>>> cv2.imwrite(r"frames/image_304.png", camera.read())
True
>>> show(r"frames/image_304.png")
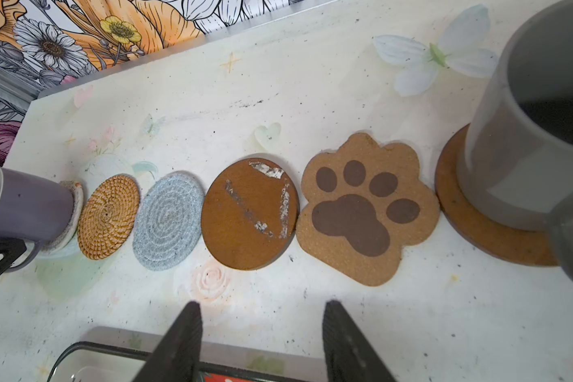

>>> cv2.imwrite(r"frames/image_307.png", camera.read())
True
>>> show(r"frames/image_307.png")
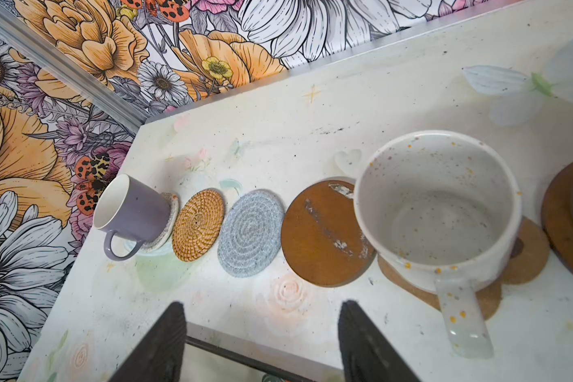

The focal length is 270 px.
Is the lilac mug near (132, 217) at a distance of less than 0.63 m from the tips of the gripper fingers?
yes
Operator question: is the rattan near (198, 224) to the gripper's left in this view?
yes
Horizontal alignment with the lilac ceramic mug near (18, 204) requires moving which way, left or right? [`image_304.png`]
left
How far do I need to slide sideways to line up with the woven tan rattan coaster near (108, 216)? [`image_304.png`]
0.204 m to the left
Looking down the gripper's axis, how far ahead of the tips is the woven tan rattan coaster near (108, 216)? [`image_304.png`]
0.241 m
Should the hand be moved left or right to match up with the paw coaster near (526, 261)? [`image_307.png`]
right
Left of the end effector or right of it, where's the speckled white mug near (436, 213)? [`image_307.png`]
right
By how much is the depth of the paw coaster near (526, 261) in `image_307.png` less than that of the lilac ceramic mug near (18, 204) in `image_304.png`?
0.133 m
